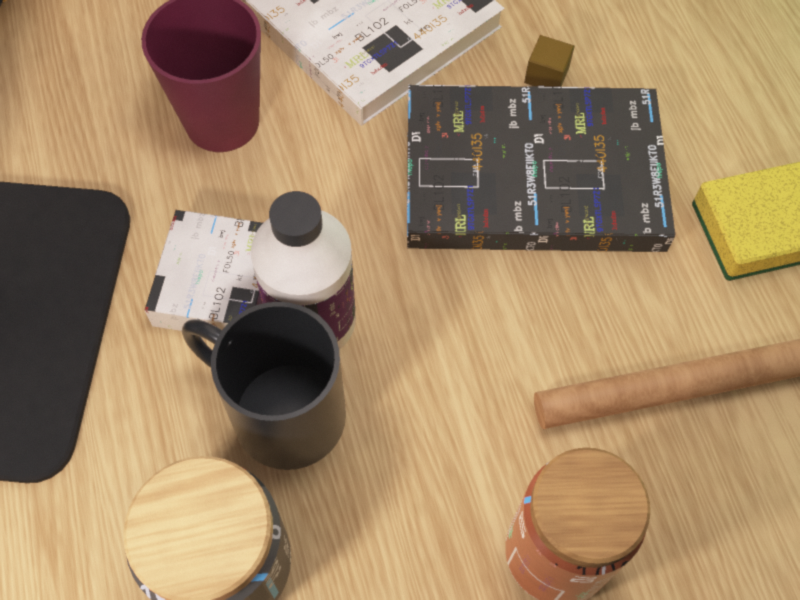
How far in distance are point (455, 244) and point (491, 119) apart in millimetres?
103

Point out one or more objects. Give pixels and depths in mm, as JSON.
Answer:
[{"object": "box", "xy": [204, 271], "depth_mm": 678}, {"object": "mug", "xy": [276, 379], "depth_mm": 668}]

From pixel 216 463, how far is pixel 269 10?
0.40 meters

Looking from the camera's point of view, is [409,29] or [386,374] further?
[409,29]

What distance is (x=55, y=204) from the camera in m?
0.72

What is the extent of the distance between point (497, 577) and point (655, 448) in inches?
5.38

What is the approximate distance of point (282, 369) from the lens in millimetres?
672

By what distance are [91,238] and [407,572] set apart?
0.32 metres

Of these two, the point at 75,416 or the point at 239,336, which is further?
the point at 75,416

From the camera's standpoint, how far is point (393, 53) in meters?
0.77

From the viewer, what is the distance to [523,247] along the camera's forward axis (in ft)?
2.35

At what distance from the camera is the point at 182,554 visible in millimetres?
527

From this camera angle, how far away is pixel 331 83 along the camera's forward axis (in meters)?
0.76

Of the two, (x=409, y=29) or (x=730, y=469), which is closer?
(x=730, y=469)

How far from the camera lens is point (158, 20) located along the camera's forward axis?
27.27 inches

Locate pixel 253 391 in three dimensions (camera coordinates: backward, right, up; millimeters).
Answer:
(-664, -98, -61)

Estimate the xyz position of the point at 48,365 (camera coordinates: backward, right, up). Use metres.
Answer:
(-0.665, -0.236, -0.044)

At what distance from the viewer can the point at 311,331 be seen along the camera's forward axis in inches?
24.06
